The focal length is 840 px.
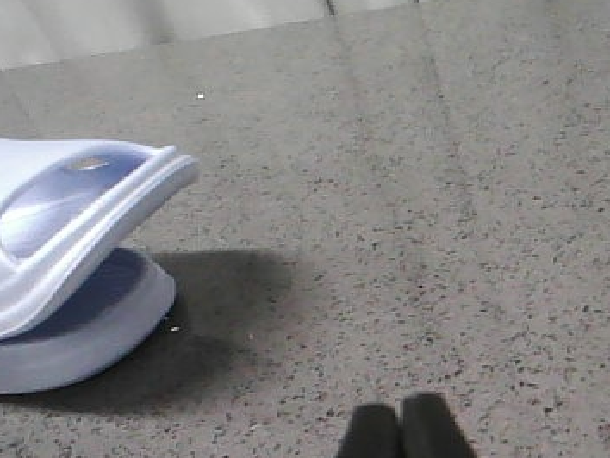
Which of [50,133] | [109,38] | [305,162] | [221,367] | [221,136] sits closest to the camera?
[221,367]

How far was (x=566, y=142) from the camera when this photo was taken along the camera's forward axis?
1.259 ft

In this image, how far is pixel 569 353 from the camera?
10.69 inches

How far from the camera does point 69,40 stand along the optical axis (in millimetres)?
813

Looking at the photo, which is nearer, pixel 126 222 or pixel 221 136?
pixel 126 222

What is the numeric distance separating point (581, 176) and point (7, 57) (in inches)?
25.33

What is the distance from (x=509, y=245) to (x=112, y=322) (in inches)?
6.32

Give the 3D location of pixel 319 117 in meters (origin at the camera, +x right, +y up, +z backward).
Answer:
(0.009, 0.066, -0.503)

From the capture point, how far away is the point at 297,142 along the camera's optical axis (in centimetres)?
48.5

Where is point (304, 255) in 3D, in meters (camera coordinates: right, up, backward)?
(0.000, -0.012, -0.380)

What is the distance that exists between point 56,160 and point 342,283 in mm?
119

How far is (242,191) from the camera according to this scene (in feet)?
1.497

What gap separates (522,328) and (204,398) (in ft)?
0.398

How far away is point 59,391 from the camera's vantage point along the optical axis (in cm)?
36.0

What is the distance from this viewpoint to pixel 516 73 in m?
0.464

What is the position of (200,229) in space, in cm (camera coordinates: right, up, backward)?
(-5.2, 0.0, -43.7)

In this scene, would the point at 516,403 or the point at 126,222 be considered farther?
the point at 126,222

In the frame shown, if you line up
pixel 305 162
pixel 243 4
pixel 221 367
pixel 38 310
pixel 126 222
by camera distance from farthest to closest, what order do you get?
pixel 243 4 > pixel 305 162 > pixel 221 367 > pixel 126 222 > pixel 38 310

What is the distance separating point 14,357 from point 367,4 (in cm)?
40.5

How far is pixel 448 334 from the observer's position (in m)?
0.301

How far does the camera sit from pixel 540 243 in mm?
327

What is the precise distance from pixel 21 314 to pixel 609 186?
22.9 cm

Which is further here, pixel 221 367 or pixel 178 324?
pixel 178 324
